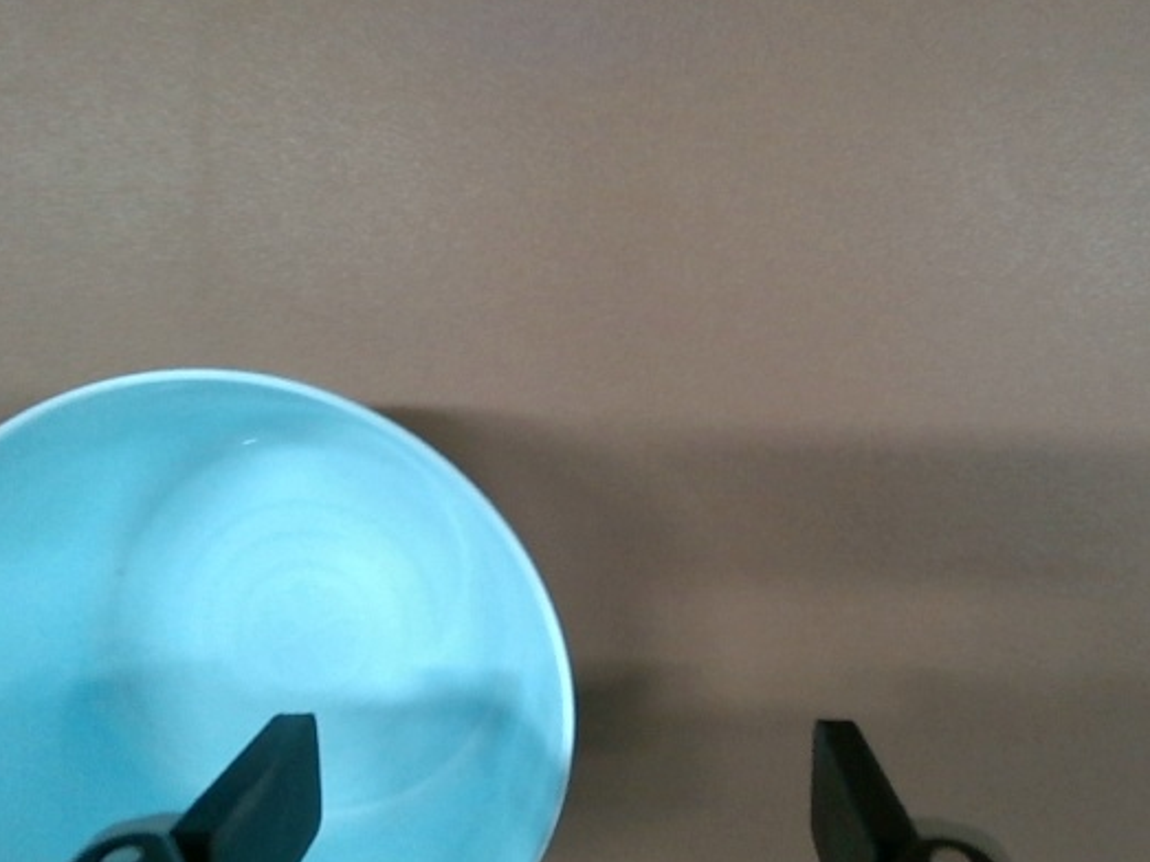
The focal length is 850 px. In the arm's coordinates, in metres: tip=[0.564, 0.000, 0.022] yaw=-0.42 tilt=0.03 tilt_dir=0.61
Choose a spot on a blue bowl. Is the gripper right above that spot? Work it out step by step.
Blue bowl: pixel (172, 559)
Spot straight below the gripper: (574, 739)
Error right in the image ≈ -0.085 m
Error up in the image ≈ 0.032 m
Image right, in the arm's axes = (cos(yaw), sin(yaw)) = (cos(-0.42), sin(-0.42)) = (0.913, -0.408)
Image up, in the arm's axes = (-sin(yaw), cos(yaw)) = (0.408, 0.913)
Move = error right × image right + error up × image up = -0.085 × (0.913, -0.408) + 0.032 × (0.408, 0.913) = (-0.065, 0.064) m
New position = tip + move = (0.564, 0.000) + (-0.065, 0.064) = (0.499, 0.064) m
Length of the move = √((-0.065)² + 0.064²) = 0.091 m
Lined up (within 0.02 m)? 0.091 ≥ 0.02, so no
